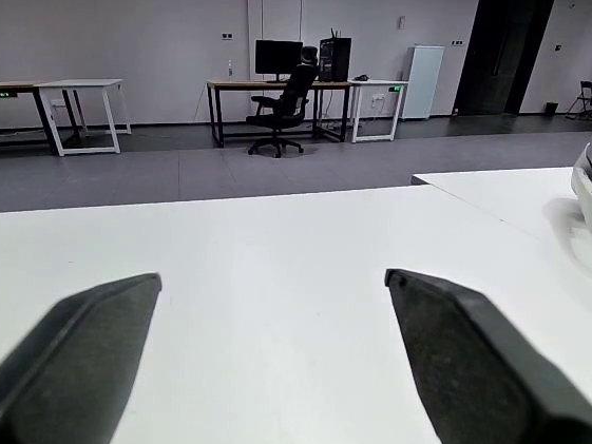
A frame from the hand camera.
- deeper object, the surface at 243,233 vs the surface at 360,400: the surface at 243,233
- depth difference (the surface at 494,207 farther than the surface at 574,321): 197 mm
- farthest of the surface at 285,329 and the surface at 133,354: the surface at 285,329
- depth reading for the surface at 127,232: 351 mm
